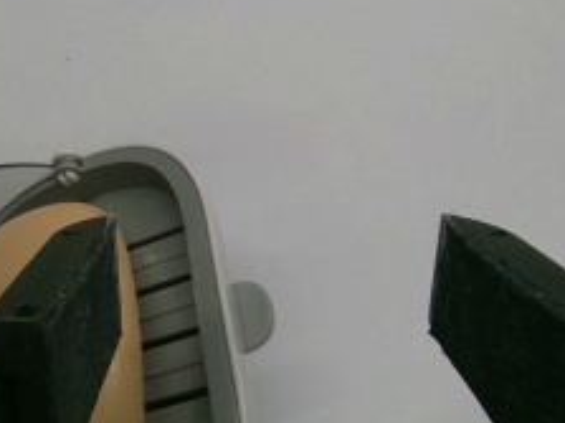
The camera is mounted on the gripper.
**I need the actual distance from the spot at (247, 350) to the worktop at (439, 72), not the on-screen one. Answer in cm.**
21.7 centimetres.

**Along the camera's viewing axis, how much farther is the spot at (333, 196) than the grey dish at (206, 300) (cm)?**
9.5 centimetres.

**Based on this photo, what's the distance between the grey dish at (206, 300) and the spot at (333, 196) (cm)?**
10.8 centimetres.

**Compute the depth of the worktop at (439, 72) in camera coordinates. Answer in cm.**
31.0 centimetres.

**If you stretched a string from the spot at (67, 262) straight to the spot at (279, 295), how long would it be (cm)?**
13.6 centimetres.

